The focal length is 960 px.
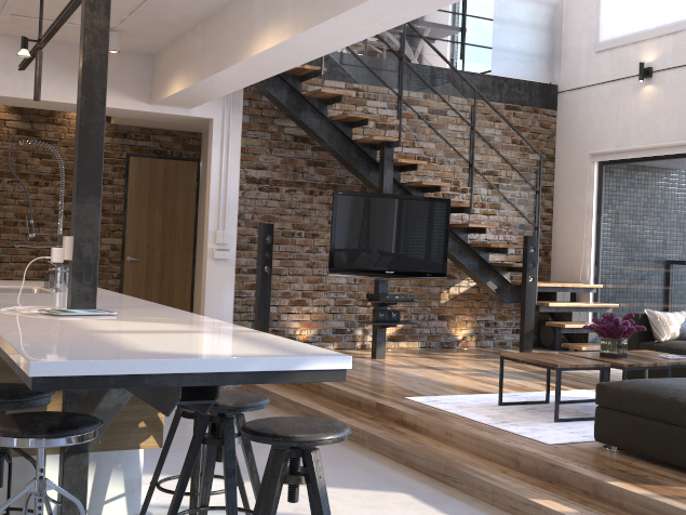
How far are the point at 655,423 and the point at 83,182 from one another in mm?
2882

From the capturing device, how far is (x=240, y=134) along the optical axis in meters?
9.10

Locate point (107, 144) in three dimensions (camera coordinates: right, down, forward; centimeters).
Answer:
(-248, -120, 1033)

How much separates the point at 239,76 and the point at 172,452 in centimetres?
283

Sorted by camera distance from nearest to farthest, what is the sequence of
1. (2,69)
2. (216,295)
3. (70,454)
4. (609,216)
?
(70,454), (2,69), (216,295), (609,216)

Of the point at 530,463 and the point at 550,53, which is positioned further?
the point at 550,53

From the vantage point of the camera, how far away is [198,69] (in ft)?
24.2

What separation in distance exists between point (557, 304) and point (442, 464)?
457 cm

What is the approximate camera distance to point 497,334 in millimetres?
10354

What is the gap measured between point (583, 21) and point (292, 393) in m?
5.54

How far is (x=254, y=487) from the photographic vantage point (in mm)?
3706

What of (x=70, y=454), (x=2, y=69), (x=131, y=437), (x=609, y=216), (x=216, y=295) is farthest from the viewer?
(x=609, y=216)

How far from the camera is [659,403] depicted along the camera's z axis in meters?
4.58

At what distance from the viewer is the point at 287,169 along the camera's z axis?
9.31 meters

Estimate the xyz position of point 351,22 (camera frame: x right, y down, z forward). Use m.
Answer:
(0.05, -1.27, 5.15)

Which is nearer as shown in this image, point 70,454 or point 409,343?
point 70,454

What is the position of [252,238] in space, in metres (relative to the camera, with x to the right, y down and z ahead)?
(-0.85, -0.18, 9.18)

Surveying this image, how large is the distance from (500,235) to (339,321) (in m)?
2.10

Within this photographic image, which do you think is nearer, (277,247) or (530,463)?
(530,463)

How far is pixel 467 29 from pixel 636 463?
21.5 feet

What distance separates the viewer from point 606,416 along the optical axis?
4940mm

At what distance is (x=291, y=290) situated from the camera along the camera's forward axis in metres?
9.35

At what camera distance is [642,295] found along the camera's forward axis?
30.7 feet
